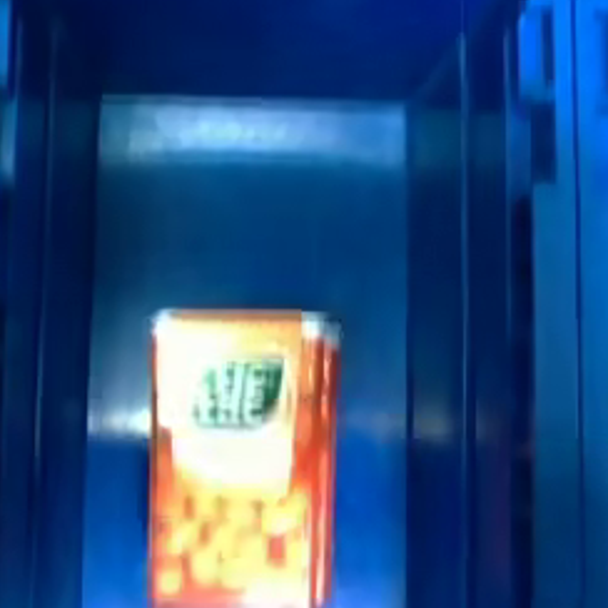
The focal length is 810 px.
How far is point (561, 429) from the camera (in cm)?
12.5
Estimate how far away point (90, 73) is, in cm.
19.0
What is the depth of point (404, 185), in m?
0.21
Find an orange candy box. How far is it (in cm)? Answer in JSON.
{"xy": [242, 494], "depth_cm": 15.8}
